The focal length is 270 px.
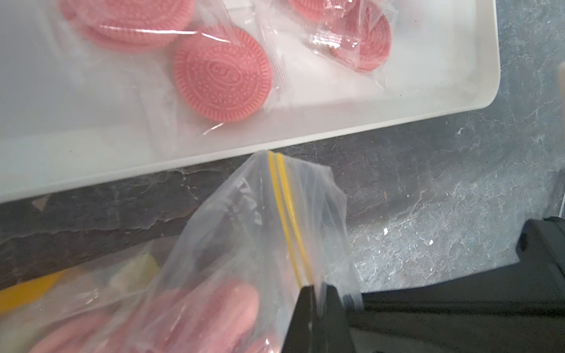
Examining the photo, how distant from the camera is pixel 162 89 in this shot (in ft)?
0.405

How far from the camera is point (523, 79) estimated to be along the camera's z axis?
254 millimetres

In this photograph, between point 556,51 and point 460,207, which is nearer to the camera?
point 460,207

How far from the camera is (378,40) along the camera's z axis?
0.151m

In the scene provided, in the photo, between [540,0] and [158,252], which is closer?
[158,252]

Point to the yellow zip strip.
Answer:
(289, 217)

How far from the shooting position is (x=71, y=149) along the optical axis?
11.6 centimetres

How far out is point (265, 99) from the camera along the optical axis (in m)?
0.137

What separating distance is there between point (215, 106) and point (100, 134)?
0.153ft

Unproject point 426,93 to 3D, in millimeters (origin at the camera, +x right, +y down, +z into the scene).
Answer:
(112, -60, 191)

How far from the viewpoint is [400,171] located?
191 millimetres

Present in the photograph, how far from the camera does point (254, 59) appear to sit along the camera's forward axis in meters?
0.132

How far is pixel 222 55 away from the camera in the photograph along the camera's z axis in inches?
5.07

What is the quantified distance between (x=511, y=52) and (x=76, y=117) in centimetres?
35.7

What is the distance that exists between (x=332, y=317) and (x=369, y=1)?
0.146 metres

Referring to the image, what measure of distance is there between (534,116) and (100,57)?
393 mm

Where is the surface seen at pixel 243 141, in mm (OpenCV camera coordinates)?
(-19, -17, 139)

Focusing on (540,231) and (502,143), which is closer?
(540,231)
